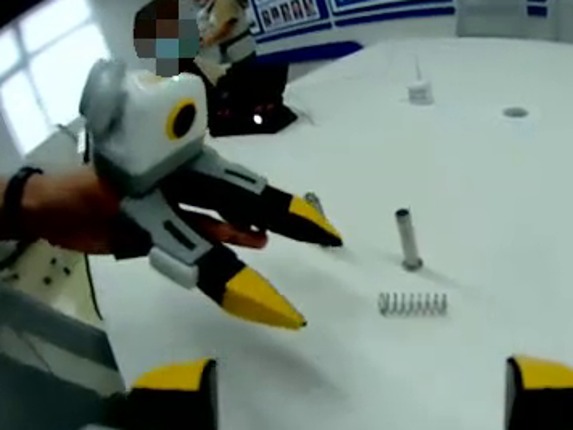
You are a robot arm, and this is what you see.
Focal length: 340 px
Question: Figure out whether the surface at (494, 31) or the surface at (264, 414) is nearer the camera. Use a full sentence.
Answer: In the comparison between the surface at (264, 414) and the surface at (494, 31), the closer to the camera is the surface at (264, 414).

Question: Looking at this photo, what's the depth of the surface at (127, 152)? I need it in millimeters. A rough figure will do. Use a full sentence.
Answer: Judging by eye, the surface at (127, 152) is 178mm from the camera.

Question: What's the depth to the surface at (253, 414)? I need it in millimeters. A rough figure will do. Tell me briefly.
Answer: The surface at (253, 414) appears at a camera distance of 212mm.

Question: If I'm looking through this camera, how far away is the surface at (382, 355)? I need it in millimeters. A rough figure will do. Use a full sentence.
Answer: In camera coordinates, the surface at (382, 355) has a depth of 214mm.

Question: Is the gap between the camera and the surface at (164, 136) smaller than 420mm?
Answer: yes

Question: Tell me the distance from the viewpoint to the surface at (113, 128). I need it in millimeters. A rough figure will do. Tell me briefly.
Answer: The surface at (113, 128) appears at a camera distance of 177mm.

Question: How far apart, point to point, are the surface at (264, 414) and the surface at (382, 355)? I need it in millimeters. A rough figure will do. Use a full sentence.
Answer: A string stretched from the surface at (264, 414) to the surface at (382, 355) would measure 94mm.

